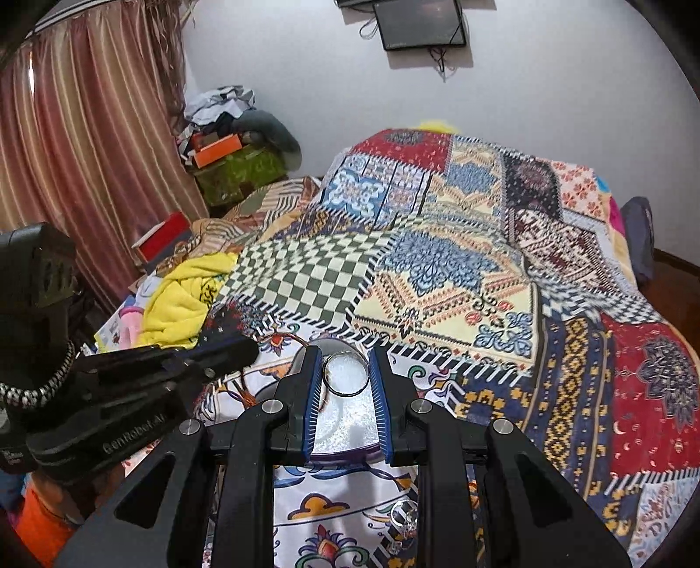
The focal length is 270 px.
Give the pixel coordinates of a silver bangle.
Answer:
(346, 375)

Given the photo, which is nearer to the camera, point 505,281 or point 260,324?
point 505,281

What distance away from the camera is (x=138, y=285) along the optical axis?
38.56 inches

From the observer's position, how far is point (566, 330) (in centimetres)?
17.0

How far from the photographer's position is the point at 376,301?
0.253 meters

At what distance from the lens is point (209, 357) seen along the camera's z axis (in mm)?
127

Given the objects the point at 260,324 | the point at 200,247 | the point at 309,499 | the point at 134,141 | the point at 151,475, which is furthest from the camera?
the point at 134,141

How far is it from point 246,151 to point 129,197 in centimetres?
82.3

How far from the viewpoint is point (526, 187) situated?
17.82 inches

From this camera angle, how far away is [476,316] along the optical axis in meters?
0.212

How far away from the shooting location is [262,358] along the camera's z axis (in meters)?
0.241

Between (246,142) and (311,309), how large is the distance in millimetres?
1462

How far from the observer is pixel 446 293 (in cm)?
23.3

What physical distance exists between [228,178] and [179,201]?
17.66 inches

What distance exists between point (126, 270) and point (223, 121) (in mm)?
1072

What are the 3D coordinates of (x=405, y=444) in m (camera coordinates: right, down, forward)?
(0.018, 0.043, 0.065)

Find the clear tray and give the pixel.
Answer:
[346, 426]

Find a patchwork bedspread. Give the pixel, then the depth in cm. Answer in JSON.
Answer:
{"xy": [460, 271], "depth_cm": 24.9}

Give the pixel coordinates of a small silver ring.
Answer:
(403, 518)

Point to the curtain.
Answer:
(88, 144)

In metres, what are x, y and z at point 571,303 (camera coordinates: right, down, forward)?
(0.242, 0.016, 0.207)

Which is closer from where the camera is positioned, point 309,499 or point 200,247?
point 309,499
